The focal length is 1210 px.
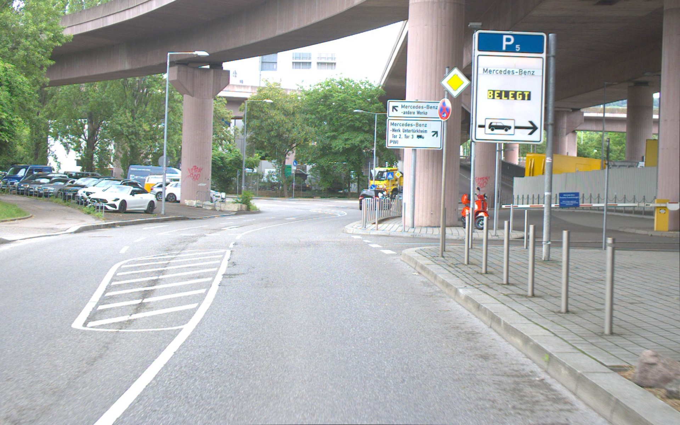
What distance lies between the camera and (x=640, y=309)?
1425cm

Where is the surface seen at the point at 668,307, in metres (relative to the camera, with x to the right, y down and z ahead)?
(4.01, 1.19, 14.71)

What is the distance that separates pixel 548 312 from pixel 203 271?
9001 mm

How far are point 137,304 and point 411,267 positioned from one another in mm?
7908

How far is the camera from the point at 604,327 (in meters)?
12.3

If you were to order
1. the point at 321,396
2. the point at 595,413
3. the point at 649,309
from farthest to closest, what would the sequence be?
1. the point at 649,309
2. the point at 321,396
3. the point at 595,413

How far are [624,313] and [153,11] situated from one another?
207 feet

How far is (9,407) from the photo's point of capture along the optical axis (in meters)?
8.46

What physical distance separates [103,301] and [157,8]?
192ft

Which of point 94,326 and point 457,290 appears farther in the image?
point 457,290

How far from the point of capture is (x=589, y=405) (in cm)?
878

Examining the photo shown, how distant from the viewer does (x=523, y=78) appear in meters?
22.8

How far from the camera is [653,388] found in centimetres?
850

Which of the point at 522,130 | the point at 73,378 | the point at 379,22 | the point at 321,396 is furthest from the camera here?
the point at 379,22

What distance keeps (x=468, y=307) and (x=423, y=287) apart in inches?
118

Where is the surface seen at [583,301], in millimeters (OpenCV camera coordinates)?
(3067, 1153, 15171)

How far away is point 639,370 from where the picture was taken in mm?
9277

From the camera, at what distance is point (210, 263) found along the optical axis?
23.3 metres

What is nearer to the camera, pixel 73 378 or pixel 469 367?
pixel 73 378

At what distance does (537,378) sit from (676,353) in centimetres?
132

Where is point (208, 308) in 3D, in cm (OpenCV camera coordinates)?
(-164, 126, 1532)

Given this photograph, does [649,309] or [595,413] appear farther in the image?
[649,309]

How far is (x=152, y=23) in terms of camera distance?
7887 centimetres
